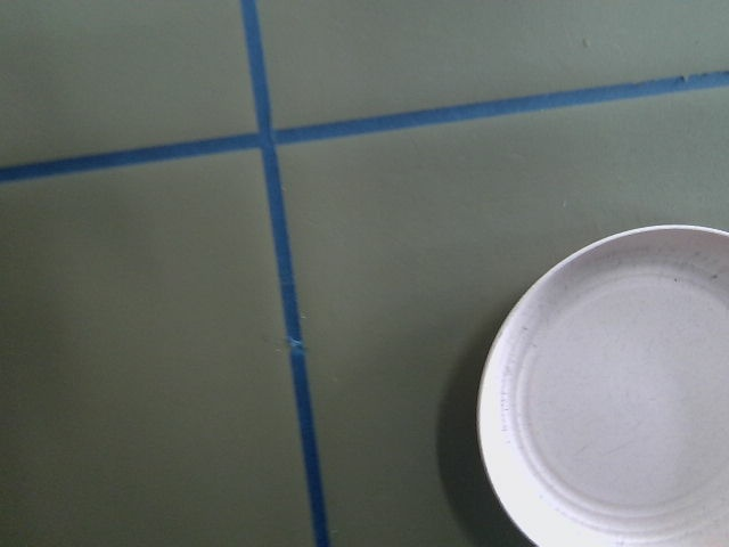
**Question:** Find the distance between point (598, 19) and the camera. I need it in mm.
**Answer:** Roughly 332 millimetres.

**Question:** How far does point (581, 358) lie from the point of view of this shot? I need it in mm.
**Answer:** Roughly 342 millimetres.

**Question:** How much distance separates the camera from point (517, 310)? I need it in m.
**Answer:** Roughly 0.319 metres.

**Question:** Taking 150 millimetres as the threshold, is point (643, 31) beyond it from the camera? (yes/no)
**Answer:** Yes.

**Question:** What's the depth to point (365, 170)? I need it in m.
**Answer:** Roughly 0.338 metres.

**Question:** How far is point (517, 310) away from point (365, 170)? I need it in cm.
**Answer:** Roughly 12.9 centimetres.

